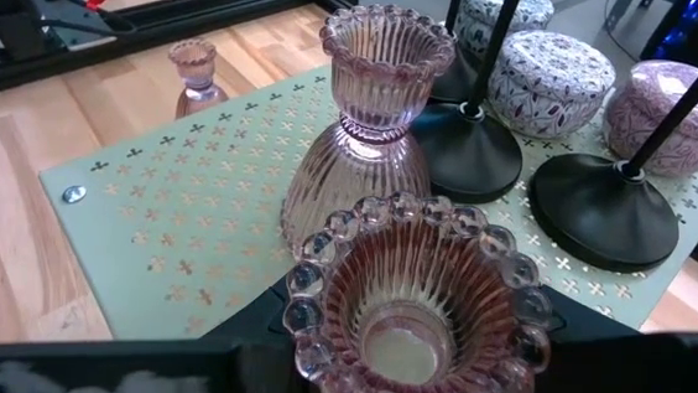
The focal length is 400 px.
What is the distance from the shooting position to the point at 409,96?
11.6 centimetres

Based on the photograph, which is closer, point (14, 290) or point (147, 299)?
point (147, 299)

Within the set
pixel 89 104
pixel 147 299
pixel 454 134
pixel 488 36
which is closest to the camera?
pixel 147 299

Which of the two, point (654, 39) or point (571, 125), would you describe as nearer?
point (571, 125)

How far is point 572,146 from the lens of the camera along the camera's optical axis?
0.223 meters

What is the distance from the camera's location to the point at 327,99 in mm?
236

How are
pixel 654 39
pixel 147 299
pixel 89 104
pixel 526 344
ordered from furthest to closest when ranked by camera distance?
pixel 654 39 > pixel 89 104 > pixel 147 299 > pixel 526 344

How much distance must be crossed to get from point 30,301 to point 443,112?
0.306m

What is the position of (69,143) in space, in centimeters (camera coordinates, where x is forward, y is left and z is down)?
(38.2, 26.3, -5.0)

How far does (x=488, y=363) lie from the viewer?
0.072 metres

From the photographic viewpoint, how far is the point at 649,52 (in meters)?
2.273

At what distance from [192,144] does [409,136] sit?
117 mm

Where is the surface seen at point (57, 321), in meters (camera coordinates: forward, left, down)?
(0.278, 0.198, 0.085)

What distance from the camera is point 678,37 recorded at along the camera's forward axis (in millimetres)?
2260

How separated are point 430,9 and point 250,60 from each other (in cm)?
224.4

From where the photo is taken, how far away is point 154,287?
0.512ft

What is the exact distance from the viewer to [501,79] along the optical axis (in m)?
0.216

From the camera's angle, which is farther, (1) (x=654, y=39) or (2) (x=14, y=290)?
(1) (x=654, y=39)

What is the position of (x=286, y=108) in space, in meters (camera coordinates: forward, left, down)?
(0.228, 0.035, -0.050)

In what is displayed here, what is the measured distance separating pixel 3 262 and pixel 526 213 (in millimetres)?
361

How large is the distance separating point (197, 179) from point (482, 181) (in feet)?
0.444

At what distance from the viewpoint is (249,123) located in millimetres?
219

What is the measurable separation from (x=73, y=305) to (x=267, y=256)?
20.4 cm
